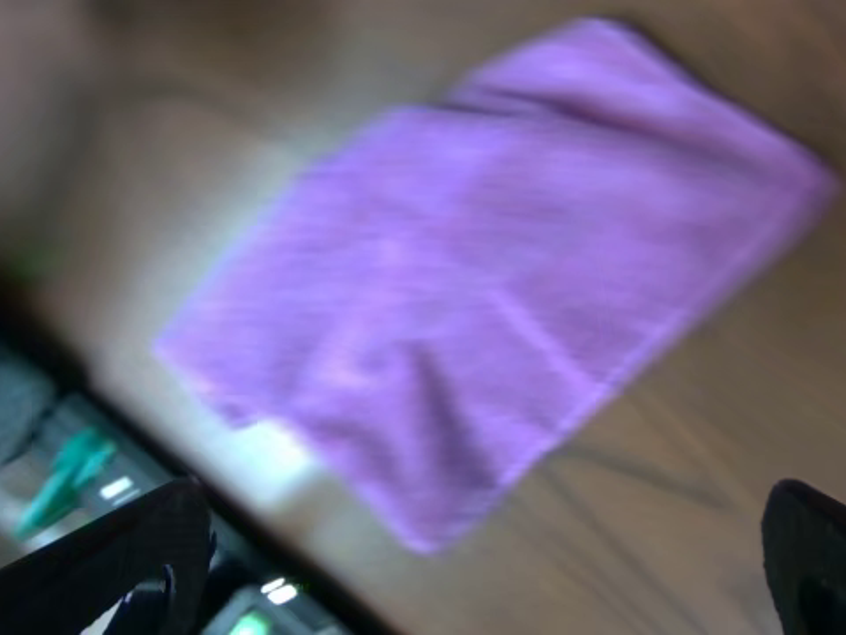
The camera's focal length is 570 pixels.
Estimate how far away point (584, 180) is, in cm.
27.9
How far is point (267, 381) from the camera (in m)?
0.339
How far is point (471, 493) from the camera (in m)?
0.331
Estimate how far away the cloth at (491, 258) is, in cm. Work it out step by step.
Real size ≈ 28.7 cm
Edge pixels: (296, 432), (691, 81)
Apparent size = √((691 − 296)² + (432 − 81)²) = 528 px
Distance from the camera = focal length × real size / apparent size = 570 × 28.7 / 528 = 31.0 cm
